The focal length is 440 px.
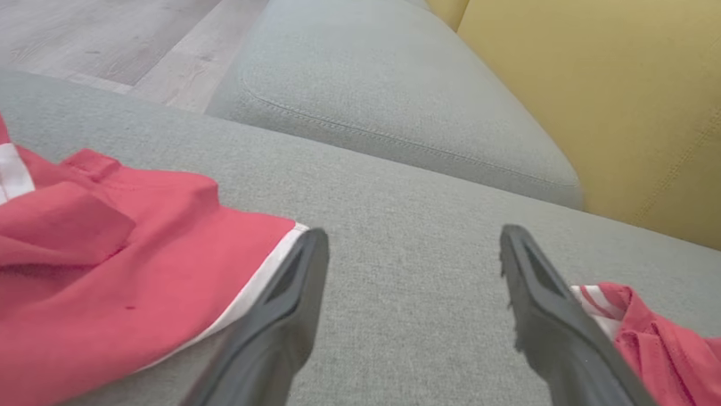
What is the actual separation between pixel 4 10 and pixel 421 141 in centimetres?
137.4

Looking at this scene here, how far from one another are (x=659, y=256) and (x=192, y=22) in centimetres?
175.2

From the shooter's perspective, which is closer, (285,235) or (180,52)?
(285,235)

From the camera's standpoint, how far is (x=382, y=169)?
1.291ft

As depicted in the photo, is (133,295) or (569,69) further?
(569,69)

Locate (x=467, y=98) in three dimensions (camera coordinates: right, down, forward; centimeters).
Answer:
(17.4, -17.0, 69.3)

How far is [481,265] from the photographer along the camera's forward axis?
29.4 cm

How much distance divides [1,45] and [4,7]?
274 mm

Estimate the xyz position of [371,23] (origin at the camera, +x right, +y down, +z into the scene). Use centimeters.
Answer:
(2.3, -36.7, 89.4)

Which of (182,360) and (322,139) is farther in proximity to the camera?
(322,139)

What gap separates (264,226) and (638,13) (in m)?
0.77

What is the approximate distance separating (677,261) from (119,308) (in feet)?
1.59

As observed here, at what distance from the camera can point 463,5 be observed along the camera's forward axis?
1.56 m

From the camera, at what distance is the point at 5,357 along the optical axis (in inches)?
5.41

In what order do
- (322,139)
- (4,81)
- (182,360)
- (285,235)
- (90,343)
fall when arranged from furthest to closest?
1. (322,139)
2. (4,81)
3. (285,235)
4. (182,360)
5. (90,343)

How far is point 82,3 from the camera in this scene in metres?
1.52

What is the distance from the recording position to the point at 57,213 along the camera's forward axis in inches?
6.98

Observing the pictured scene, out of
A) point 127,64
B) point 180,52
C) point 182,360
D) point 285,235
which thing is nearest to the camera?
point 182,360

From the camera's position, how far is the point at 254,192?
29.6 centimetres

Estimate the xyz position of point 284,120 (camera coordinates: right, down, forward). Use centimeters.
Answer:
(-8.9, -9.9, 53.6)

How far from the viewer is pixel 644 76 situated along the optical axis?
644mm

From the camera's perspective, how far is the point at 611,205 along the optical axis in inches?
25.95

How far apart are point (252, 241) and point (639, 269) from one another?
335 mm
